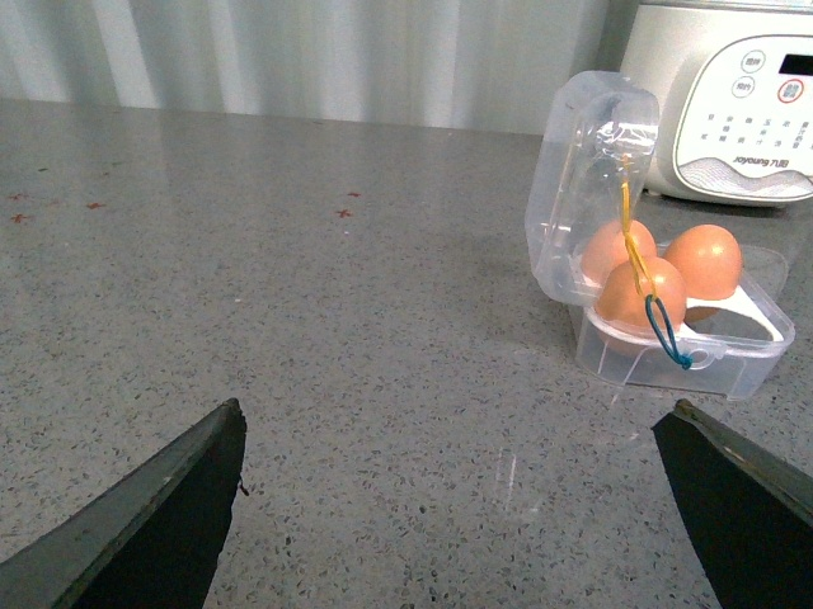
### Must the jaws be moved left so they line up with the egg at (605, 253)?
no

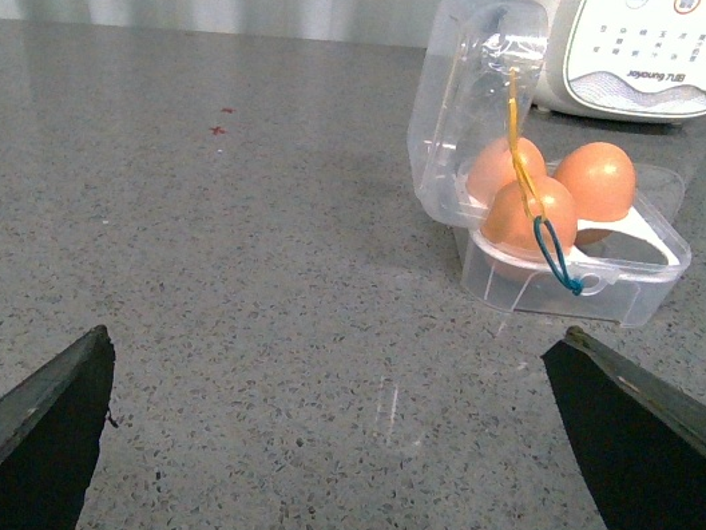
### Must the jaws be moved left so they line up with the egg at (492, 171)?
no

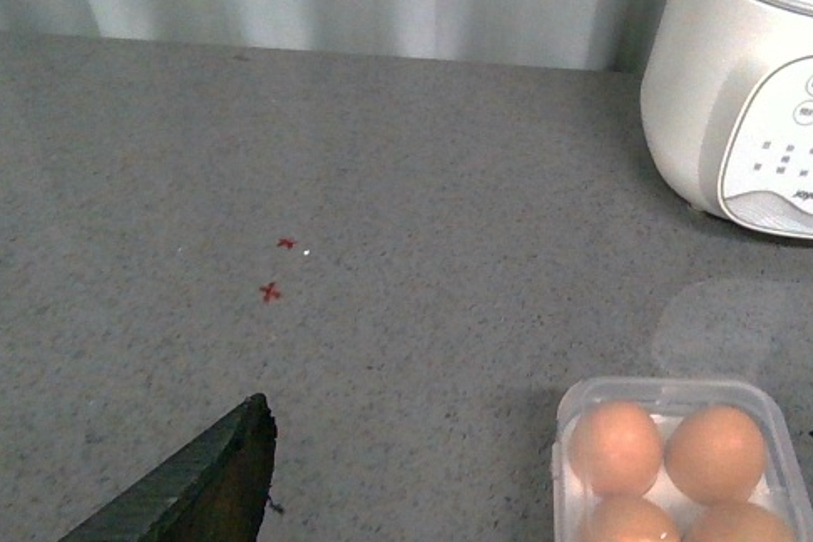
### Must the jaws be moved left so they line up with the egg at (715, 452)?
no

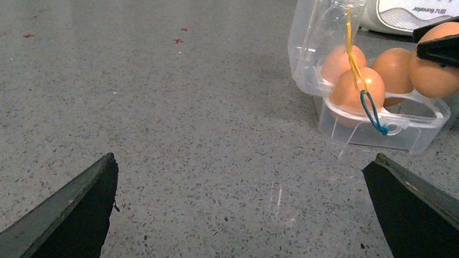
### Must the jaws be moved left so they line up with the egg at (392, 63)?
no

